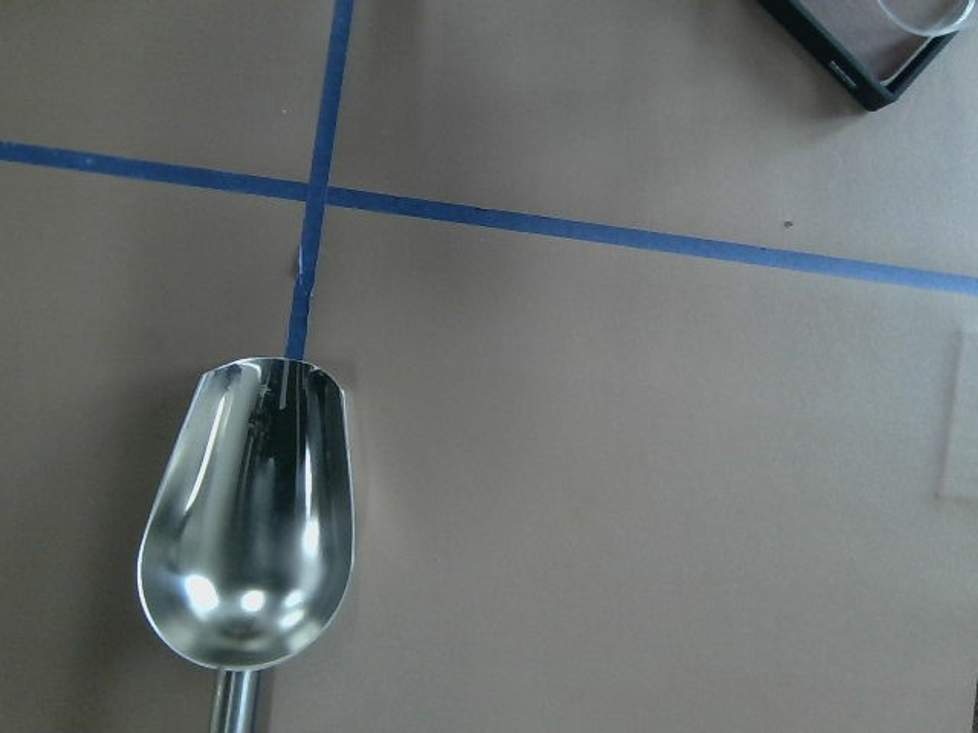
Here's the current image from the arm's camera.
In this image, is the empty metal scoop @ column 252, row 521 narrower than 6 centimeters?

No

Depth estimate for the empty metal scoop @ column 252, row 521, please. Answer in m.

Approximately 0.343 meters

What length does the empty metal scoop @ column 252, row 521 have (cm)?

Approximately 15.0 centimeters

